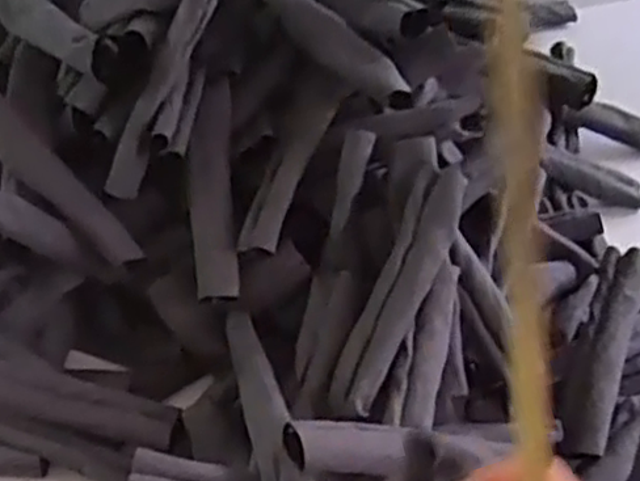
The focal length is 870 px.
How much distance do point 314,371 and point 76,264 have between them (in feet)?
0.62

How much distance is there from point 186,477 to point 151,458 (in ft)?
0.08

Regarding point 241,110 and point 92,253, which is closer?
point 92,253

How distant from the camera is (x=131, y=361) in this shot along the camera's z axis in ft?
2.27

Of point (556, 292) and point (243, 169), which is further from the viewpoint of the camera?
point (556, 292)

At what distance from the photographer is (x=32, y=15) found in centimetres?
67.2

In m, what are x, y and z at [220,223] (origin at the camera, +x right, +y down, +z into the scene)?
(-0.072, -0.012, 0.634)

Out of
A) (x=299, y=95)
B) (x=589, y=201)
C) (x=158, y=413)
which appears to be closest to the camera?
(x=158, y=413)

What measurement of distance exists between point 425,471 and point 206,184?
360 millimetres

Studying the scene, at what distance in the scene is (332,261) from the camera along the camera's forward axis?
62.3 cm

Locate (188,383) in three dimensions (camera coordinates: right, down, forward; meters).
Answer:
(-0.104, 0.113, 0.679)

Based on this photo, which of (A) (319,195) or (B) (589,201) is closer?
(A) (319,195)

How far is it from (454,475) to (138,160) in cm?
39.1

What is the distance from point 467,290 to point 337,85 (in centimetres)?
18.1

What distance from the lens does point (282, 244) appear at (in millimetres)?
622

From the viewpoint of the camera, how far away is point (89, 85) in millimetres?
645

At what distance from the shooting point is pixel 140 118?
63.7 centimetres

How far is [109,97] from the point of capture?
0.65m

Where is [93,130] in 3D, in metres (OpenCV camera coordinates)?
(-0.167, -0.081, 0.648)

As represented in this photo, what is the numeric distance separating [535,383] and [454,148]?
1.460ft

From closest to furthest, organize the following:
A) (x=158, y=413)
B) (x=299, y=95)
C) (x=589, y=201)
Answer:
1. (x=158, y=413)
2. (x=299, y=95)
3. (x=589, y=201)

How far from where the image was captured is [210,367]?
0.66 meters

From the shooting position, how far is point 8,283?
65.1cm
